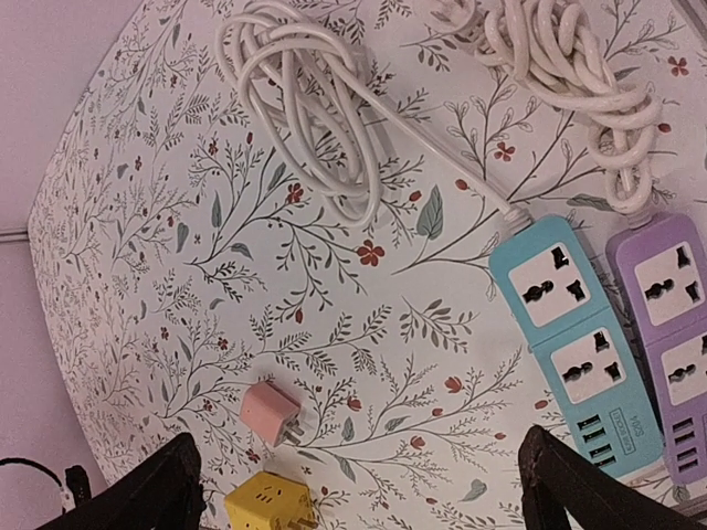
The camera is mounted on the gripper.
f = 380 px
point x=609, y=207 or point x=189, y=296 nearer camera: point x=609, y=207
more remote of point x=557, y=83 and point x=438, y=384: point x=438, y=384
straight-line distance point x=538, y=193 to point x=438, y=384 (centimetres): 13.8
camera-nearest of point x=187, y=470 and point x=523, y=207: point x=187, y=470
